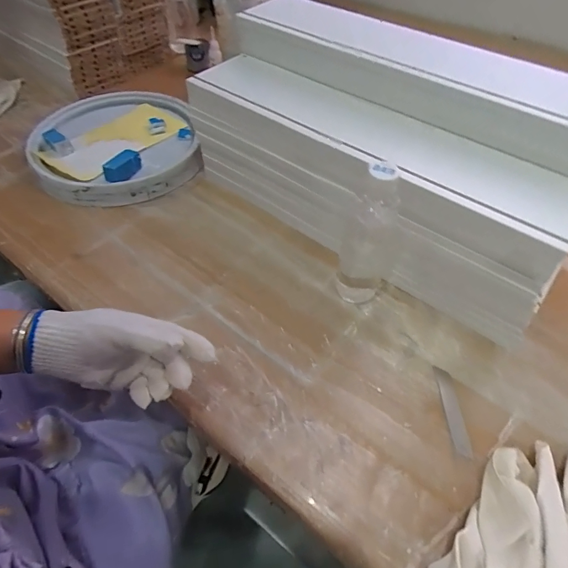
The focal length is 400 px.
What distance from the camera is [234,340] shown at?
0.489 metres

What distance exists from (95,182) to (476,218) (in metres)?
0.533

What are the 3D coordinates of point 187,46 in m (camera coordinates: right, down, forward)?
(-0.214, -0.525, 0.894)

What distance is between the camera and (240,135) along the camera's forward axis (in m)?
0.565

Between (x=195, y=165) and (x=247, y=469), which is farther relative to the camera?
(x=195, y=165)

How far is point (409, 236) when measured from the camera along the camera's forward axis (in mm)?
466

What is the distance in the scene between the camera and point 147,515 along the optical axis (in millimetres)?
445

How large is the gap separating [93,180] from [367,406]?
1.678 feet

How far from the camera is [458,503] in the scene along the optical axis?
381 millimetres

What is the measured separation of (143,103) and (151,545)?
707 millimetres

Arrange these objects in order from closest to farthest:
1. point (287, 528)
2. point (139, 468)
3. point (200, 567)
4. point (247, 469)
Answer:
1. point (247, 469)
2. point (139, 468)
3. point (287, 528)
4. point (200, 567)

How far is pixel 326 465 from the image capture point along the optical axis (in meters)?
0.405

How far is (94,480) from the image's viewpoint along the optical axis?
1.477 feet

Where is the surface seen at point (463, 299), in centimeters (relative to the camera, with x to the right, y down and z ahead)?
(21.4, 1.9, 48.2)

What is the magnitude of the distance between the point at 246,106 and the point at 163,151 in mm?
224

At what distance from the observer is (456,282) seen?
473 millimetres

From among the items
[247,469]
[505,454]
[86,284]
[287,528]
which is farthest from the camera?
[287,528]

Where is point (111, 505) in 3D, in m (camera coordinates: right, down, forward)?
(-0.185, 0.237, 0.434)

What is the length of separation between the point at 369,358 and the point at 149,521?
0.304 metres

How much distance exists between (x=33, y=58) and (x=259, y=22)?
1.910 ft

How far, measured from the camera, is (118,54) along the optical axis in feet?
2.710

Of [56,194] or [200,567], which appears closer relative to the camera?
[56,194]

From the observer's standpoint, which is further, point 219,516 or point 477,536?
point 219,516
